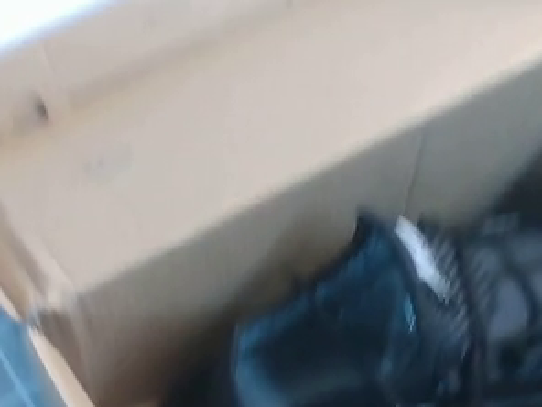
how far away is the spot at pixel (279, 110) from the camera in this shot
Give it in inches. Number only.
20.5
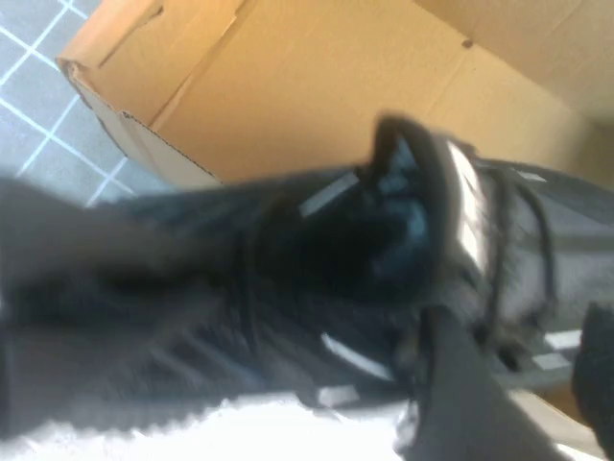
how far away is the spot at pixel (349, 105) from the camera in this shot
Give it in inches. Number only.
15.5
